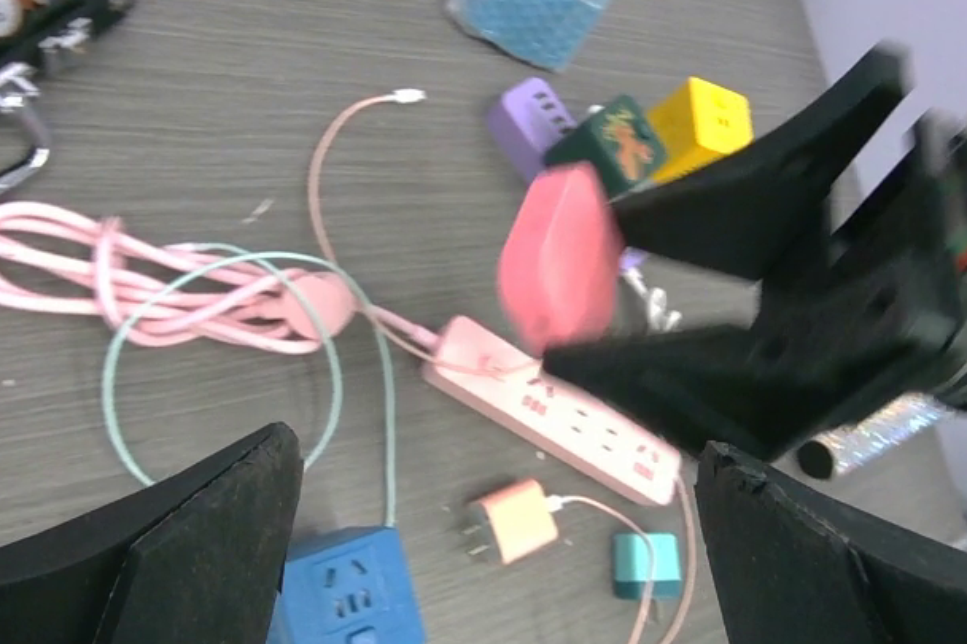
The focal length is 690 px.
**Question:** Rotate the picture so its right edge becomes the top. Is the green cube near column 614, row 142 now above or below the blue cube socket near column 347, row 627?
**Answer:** above

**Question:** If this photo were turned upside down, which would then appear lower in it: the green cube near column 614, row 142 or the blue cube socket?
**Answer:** the green cube

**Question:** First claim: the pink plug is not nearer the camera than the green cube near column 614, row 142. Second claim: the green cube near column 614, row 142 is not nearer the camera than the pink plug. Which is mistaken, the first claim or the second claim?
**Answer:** the first claim

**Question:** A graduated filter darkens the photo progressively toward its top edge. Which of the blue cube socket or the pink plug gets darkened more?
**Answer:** the pink plug

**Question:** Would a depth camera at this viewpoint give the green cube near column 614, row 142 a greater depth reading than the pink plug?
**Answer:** yes

